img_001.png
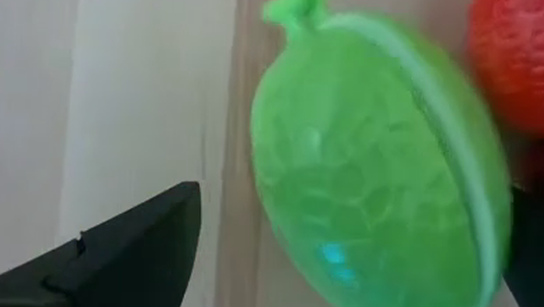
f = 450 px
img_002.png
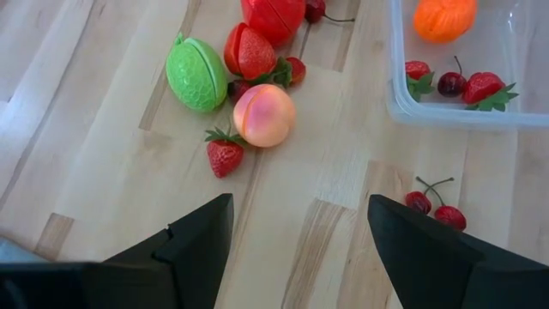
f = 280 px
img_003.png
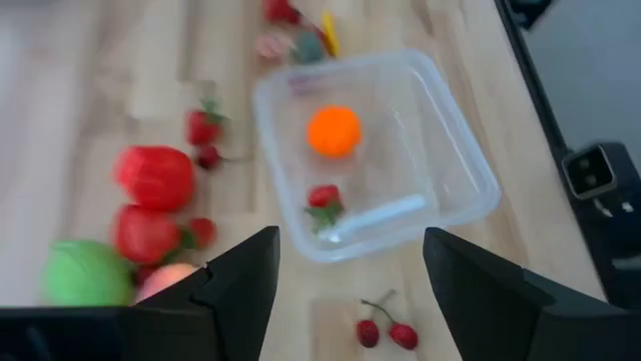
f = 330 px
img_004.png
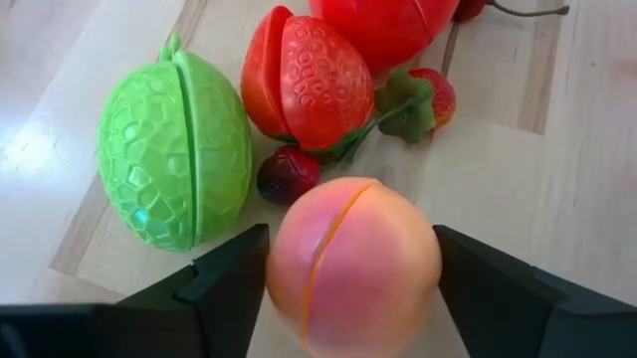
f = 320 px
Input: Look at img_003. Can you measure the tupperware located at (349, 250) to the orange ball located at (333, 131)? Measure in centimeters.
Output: Roughly 11.6 centimetres in a straight line.
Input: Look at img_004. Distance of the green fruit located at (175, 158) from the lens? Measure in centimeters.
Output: It's 9.3 centimetres away.
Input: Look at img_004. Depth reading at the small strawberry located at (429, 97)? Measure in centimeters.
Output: That's 11.8 centimetres.
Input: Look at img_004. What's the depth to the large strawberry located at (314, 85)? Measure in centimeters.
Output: I'd say 10.3 centimetres.
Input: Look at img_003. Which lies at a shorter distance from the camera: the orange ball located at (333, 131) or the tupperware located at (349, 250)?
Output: the tupperware
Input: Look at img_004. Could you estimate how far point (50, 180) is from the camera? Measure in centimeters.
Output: Close to 13.8 centimetres.
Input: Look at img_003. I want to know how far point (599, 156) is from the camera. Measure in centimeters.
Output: Looks like 29.9 centimetres.
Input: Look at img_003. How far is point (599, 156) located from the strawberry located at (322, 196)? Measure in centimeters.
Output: The distance is about 26.1 centimetres.
